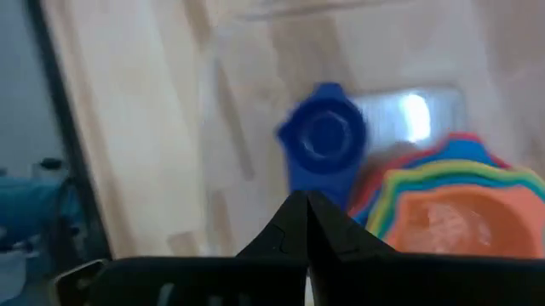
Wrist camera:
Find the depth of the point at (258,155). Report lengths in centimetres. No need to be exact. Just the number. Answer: 21
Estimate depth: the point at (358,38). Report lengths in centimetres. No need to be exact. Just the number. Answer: 19
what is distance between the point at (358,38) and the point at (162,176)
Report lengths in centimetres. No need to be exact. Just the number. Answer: 18
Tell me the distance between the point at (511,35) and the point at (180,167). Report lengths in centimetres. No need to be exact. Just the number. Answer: 25
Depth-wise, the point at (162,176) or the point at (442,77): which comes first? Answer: point at (442,77)
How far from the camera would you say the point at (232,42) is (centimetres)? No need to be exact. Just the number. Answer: 21
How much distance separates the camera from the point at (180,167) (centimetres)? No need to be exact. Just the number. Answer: 22
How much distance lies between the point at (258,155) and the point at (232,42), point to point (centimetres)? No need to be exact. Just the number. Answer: 9
